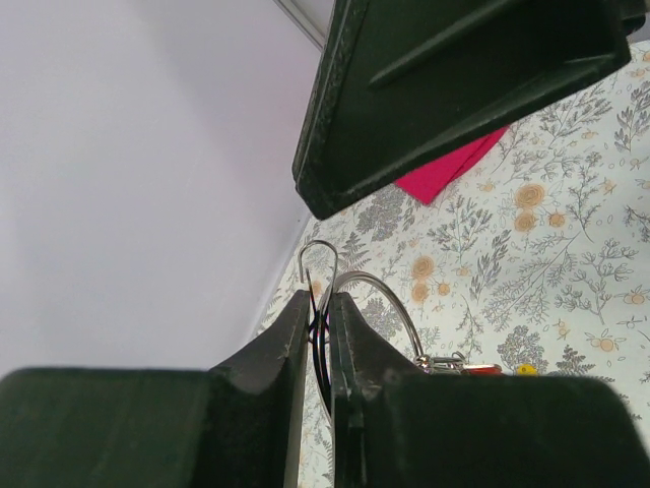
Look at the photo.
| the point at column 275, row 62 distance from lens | 0.816 m |
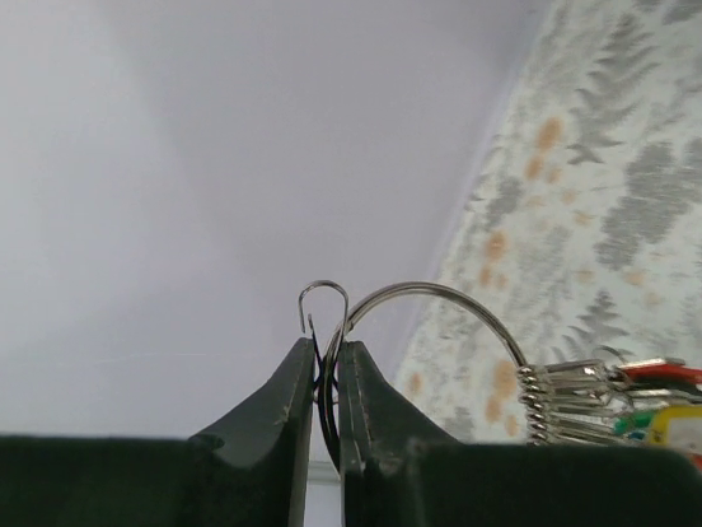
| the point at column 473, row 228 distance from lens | 0.704 m |
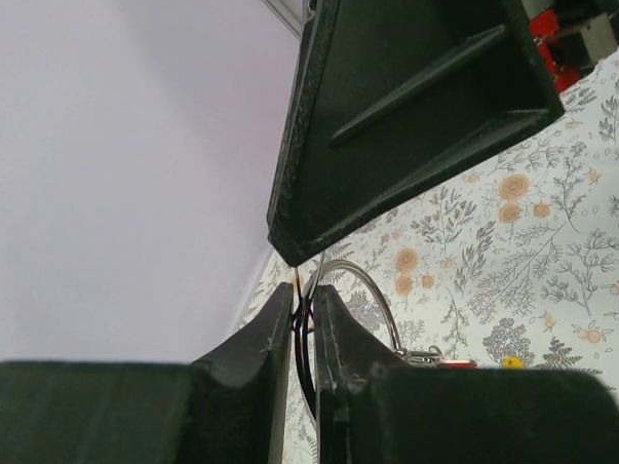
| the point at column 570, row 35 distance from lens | 0.090 m |
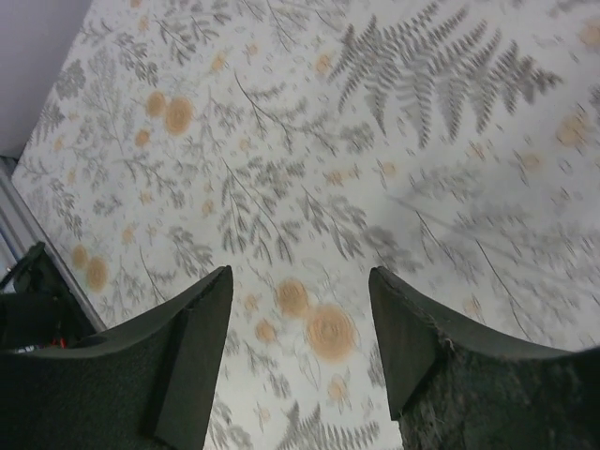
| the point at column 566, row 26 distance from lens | 0.220 m |
